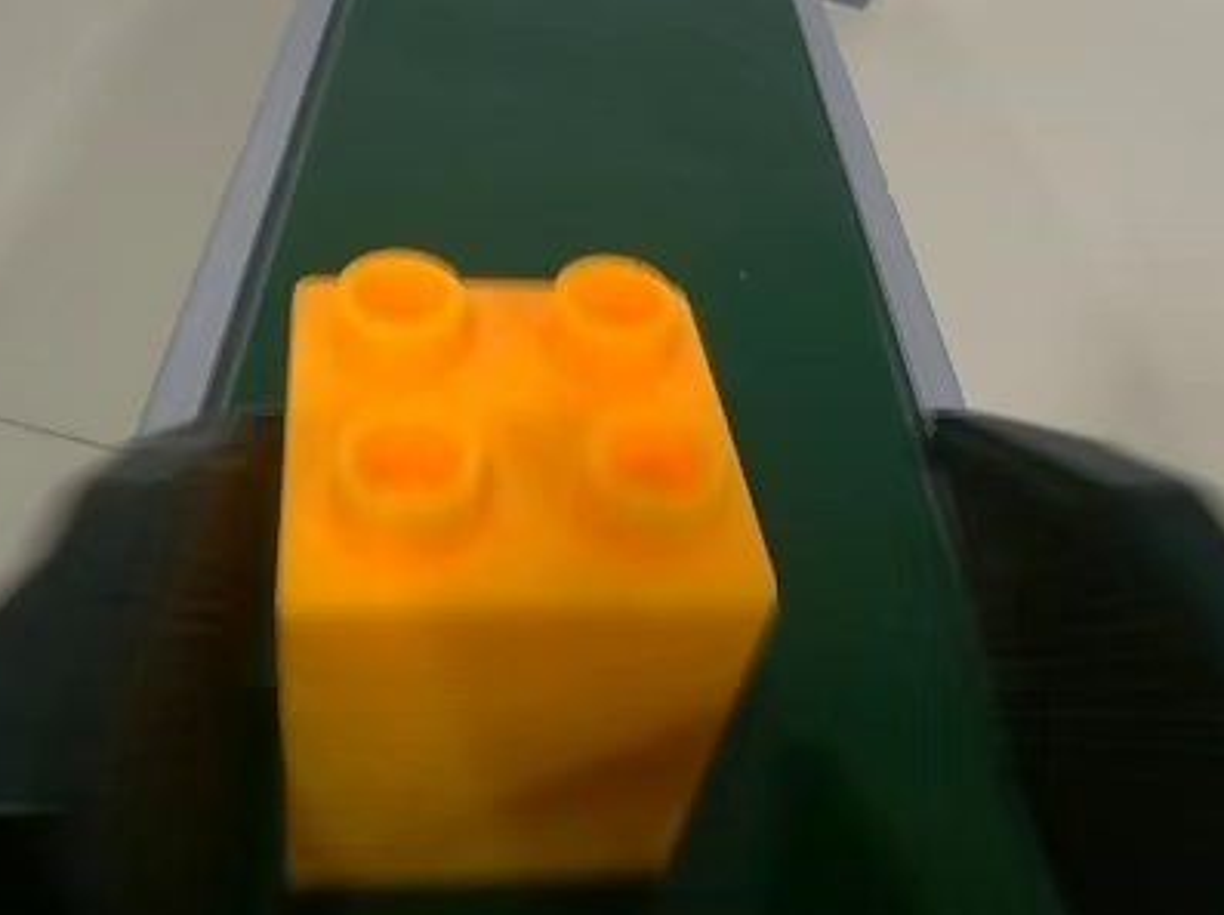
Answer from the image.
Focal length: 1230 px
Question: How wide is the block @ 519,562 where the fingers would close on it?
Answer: 0.032 meters.

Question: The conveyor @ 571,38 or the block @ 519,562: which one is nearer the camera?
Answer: The block.

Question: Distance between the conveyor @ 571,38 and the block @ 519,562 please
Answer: 0.129 meters.

